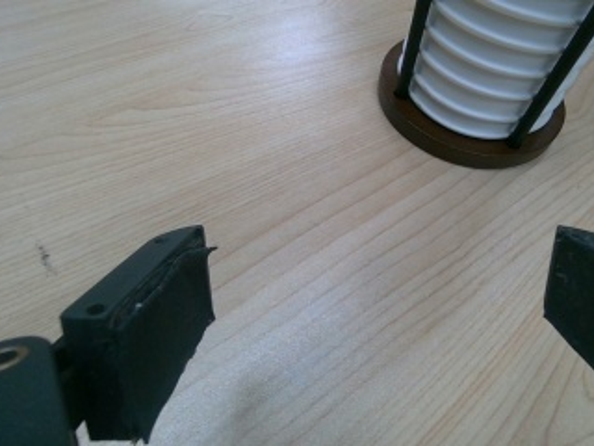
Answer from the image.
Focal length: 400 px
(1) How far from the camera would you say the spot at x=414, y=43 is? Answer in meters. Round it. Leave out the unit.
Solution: 0.19
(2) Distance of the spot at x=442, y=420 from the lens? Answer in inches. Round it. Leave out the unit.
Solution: 5
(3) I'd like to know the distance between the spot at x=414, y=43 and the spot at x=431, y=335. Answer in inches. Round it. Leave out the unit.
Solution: 5
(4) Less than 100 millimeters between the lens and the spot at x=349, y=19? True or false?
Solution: false
